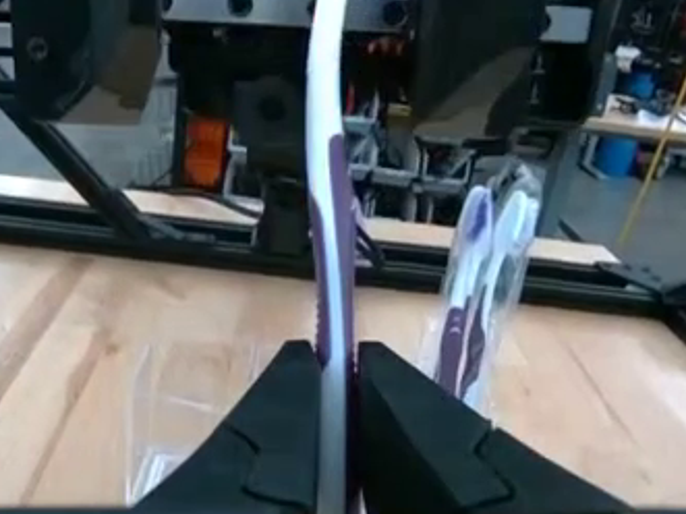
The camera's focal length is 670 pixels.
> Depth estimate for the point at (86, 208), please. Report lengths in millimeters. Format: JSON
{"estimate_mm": 649}
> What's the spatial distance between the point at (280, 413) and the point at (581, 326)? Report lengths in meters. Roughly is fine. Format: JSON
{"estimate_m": 0.59}
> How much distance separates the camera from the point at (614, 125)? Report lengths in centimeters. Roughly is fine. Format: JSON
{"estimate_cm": 209}
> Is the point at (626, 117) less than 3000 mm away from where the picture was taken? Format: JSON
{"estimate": true}
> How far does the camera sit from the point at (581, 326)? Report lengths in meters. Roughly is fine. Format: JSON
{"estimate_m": 0.62}
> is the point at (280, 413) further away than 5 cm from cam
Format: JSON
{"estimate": true}
